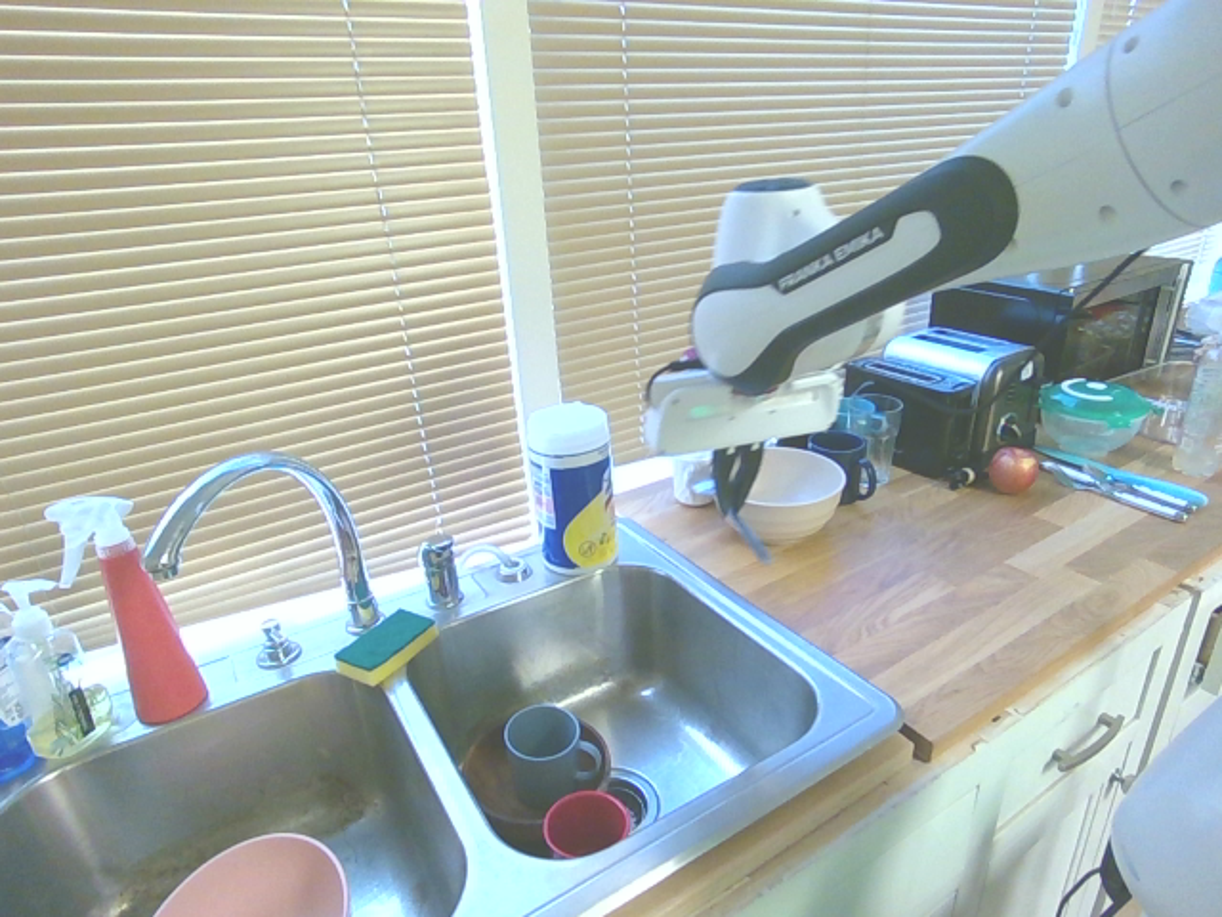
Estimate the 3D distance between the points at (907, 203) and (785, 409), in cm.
33.8
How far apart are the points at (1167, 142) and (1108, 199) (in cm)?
3.4
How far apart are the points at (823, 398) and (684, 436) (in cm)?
15.0
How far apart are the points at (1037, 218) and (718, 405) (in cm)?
36.0
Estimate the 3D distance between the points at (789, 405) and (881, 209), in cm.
32.4
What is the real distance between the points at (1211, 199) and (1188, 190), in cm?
1.3
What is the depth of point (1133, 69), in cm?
35.7
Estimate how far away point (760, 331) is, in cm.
52.6
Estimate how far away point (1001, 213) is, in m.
0.397
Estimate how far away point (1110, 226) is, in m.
0.388
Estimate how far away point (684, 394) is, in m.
0.704
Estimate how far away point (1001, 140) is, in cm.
40.2
